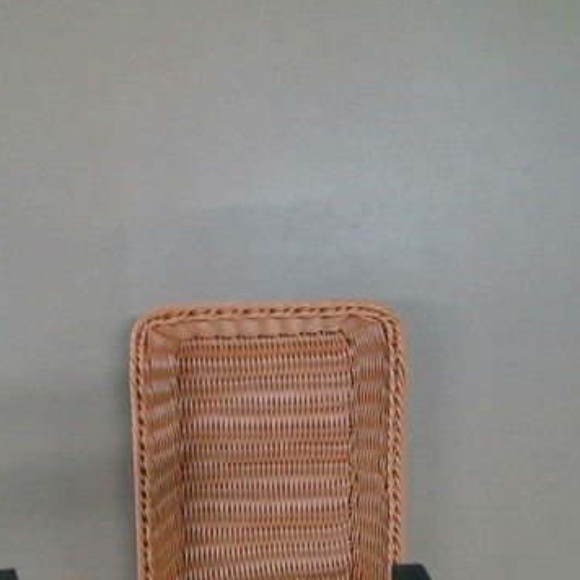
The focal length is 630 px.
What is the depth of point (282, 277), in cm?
61.0
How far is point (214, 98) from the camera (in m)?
0.593
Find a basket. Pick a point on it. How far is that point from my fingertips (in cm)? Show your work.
Where the fingertips would meet: pixel (206, 577), depth: about 16.4 cm
Basket: pixel (268, 406), depth: about 61.9 cm
Ahead = object depth - fingertip depth = 61.9 - 16.4 = 45.5 cm
Right of the fingertips: about 3.0 cm
Down from the fingertips: about -0.2 cm
Straight-line distance = sqrt(ahead^2 + right^2 + down^2) = sqrt(45.5^2 + 3.0^2 + (-0.2)^2) = 45.6 cm
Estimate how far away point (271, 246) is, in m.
0.607
